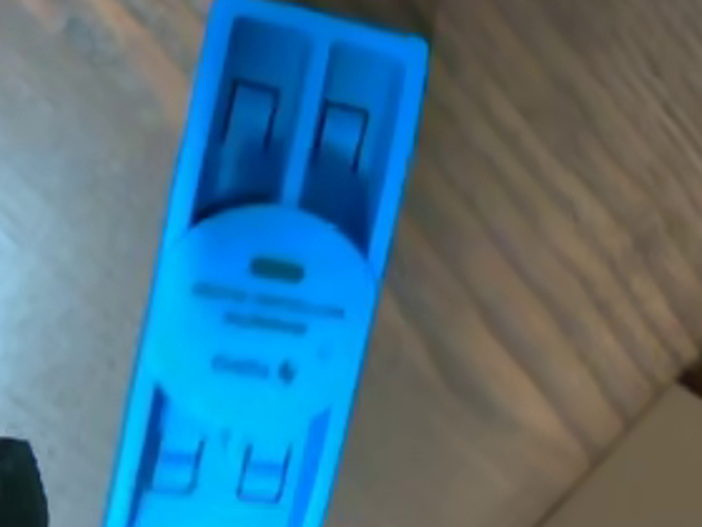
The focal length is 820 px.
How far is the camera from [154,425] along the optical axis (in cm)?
20.3

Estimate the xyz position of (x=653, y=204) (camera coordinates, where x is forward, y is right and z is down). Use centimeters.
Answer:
(23.6, 9.0, -1.7)

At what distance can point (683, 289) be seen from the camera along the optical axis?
0.804ft

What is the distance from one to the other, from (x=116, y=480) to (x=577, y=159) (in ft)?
0.48

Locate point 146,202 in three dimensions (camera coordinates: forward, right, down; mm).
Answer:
(207, -50, -16)

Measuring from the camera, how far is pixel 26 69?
0.19 meters

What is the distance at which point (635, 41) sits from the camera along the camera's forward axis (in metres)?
0.22

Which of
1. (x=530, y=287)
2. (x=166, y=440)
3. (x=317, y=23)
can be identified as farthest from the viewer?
(x=530, y=287)

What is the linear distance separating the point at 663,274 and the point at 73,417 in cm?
17.1

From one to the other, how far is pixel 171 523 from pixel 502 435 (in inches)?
3.76

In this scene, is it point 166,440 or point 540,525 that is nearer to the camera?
point 166,440

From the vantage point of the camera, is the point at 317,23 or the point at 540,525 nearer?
the point at 317,23

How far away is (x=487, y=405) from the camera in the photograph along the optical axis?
9.44 inches

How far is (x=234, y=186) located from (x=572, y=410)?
125mm

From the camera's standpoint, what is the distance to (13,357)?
20.9 cm

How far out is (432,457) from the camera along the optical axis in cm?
24.0

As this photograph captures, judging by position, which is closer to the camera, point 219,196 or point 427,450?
point 219,196

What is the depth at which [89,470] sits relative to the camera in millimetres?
220

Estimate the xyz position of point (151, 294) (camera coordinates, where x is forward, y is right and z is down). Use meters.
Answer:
(0.192, -0.045, 0.007)

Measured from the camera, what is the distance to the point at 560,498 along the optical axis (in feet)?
0.82

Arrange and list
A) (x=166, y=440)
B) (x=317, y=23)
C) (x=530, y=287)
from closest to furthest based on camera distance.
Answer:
(x=317, y=23), (x=166, y=440), (x=530, y=287)

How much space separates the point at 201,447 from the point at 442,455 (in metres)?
0.07

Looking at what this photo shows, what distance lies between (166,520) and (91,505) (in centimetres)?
2.2
